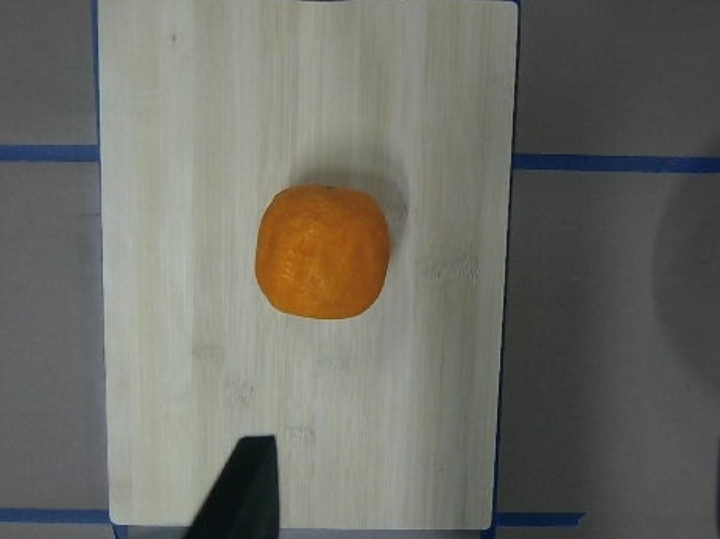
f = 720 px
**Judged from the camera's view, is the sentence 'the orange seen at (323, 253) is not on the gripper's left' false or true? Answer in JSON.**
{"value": "false"}

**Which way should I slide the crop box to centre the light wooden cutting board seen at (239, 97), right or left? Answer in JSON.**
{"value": "left"}

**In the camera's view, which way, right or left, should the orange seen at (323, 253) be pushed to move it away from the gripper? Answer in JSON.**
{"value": "left"}

